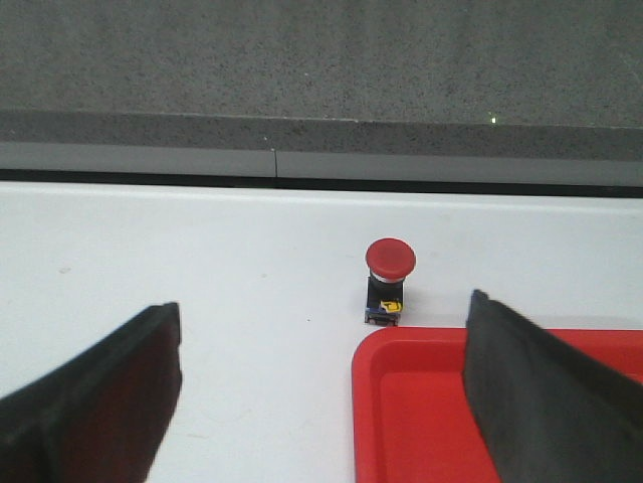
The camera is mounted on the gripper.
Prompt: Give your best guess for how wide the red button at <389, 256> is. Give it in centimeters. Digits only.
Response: 3.8

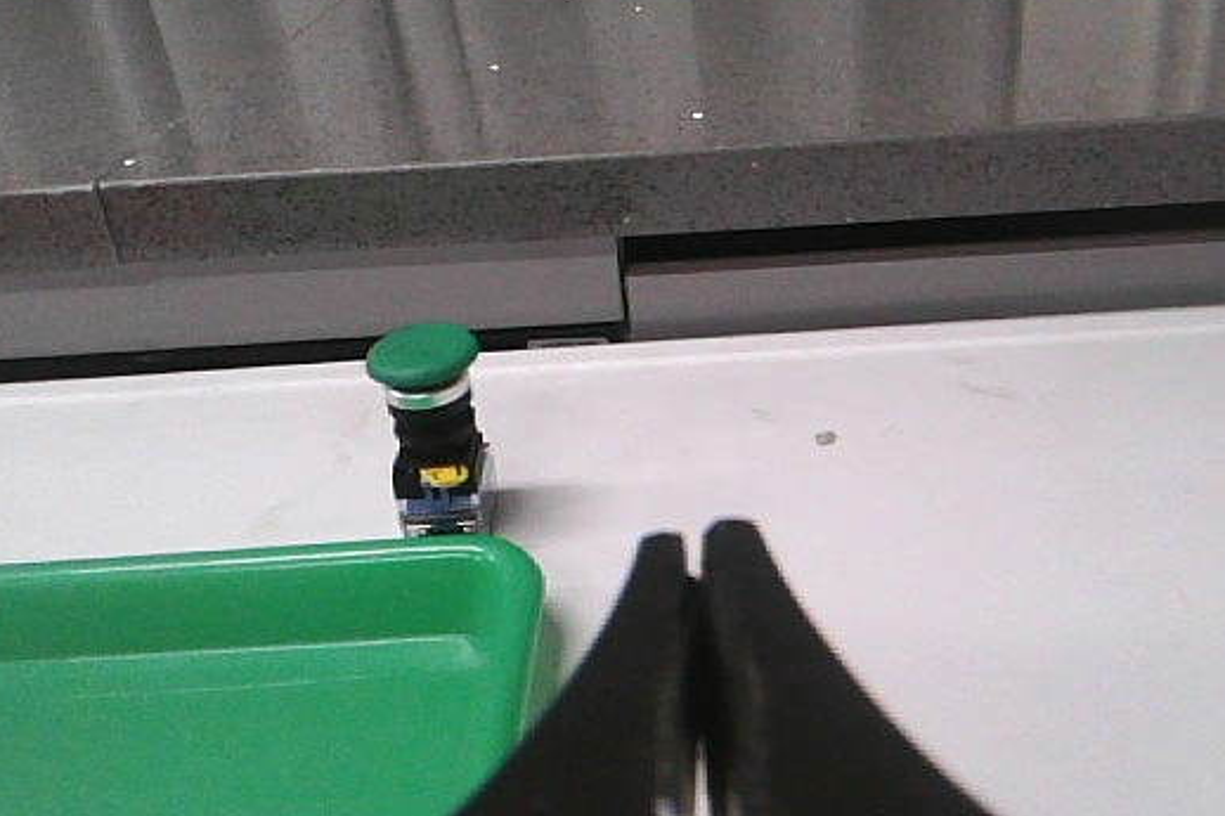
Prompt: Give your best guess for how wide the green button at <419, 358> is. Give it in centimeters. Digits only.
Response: 3.7

